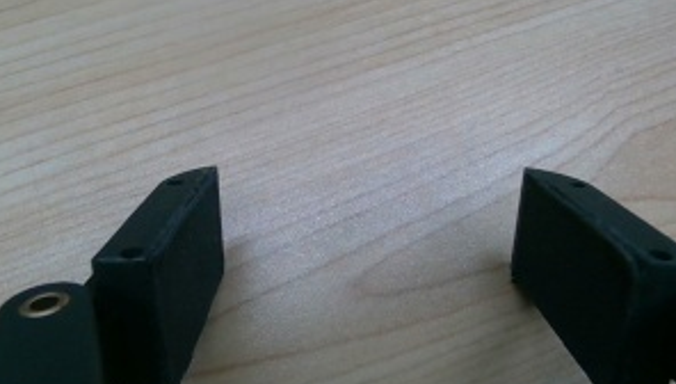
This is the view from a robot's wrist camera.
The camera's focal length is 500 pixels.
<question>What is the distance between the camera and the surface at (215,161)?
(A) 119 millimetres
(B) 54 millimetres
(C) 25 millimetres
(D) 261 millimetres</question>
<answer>(A)</answer>
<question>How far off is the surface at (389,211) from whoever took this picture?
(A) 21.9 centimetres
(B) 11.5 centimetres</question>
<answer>(B)</answer>
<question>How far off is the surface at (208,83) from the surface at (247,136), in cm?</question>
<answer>2.1 centimetres.</answer>
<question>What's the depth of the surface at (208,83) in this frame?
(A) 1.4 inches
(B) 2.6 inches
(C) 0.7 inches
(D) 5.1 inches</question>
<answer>(D)</answer>
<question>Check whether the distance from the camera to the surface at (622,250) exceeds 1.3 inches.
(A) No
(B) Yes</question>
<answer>(B)</answer>
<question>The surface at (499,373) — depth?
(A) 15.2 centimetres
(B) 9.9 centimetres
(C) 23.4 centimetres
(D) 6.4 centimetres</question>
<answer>(B)</answer>
